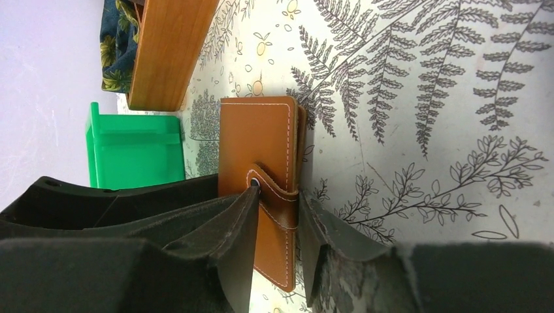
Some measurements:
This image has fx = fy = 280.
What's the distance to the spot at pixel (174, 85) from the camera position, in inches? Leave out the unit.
10.5
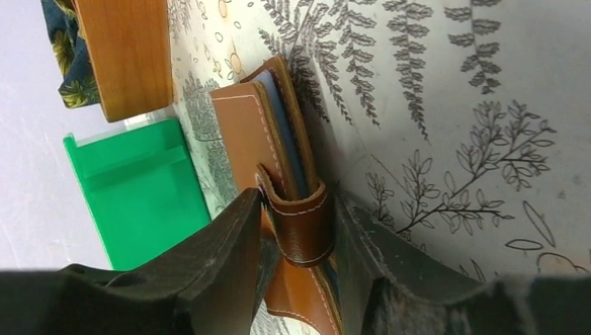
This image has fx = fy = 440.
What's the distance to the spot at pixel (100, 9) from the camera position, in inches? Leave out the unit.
9.3
